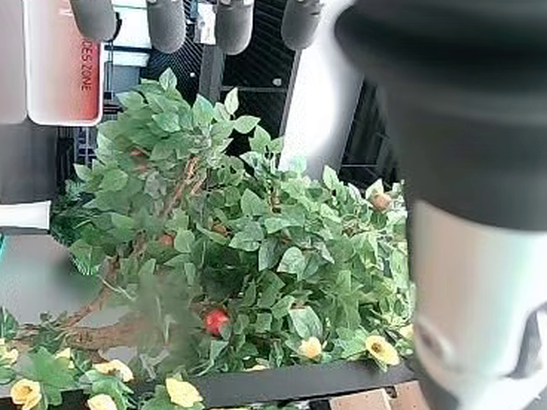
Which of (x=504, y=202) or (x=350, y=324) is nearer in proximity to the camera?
(x=504, y=202)

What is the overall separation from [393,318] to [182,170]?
0.710 m

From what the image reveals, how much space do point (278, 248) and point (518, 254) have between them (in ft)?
3.685

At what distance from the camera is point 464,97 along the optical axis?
7.4 cm

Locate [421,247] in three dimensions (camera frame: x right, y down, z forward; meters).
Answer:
(0.030, 0.009, 0.101)

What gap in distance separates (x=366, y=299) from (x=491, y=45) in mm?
1187

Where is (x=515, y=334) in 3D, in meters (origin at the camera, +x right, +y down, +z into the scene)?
(0.048, 0.026, 0.101)

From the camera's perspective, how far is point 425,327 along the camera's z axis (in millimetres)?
112

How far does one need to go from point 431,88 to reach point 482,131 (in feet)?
0.034

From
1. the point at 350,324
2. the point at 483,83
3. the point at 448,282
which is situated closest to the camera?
the point at 483,83

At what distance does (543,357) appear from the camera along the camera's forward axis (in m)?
0.107

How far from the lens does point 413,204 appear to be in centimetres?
9.7

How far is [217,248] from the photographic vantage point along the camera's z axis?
1.223 meters

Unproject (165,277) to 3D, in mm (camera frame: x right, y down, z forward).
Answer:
(-284, 189, 1206)

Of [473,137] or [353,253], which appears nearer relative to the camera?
[473,137]

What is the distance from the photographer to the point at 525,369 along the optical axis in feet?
0.353

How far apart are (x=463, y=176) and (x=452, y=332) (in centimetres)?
3.9

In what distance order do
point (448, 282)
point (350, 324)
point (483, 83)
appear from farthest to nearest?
point (350, 324), point (448, 282), point (483, 83)

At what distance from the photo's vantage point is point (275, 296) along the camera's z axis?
1116 millimetres

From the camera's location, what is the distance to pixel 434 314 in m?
0.107

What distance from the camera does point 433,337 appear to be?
11.1 cm

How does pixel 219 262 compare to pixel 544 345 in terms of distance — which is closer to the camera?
pixel 544 345
